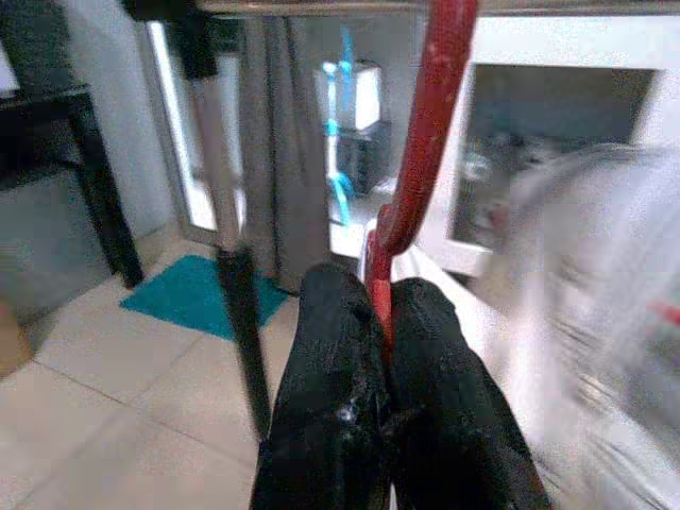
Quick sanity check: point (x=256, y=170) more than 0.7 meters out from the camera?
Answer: Yes
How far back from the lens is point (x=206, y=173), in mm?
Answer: 287 millimeters
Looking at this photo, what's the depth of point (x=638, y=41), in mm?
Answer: 533 millimeters
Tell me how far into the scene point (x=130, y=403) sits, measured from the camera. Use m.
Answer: 1.003 meters
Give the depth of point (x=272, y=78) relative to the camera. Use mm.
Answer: 967 millimeters
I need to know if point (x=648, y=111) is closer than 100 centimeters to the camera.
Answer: Yes
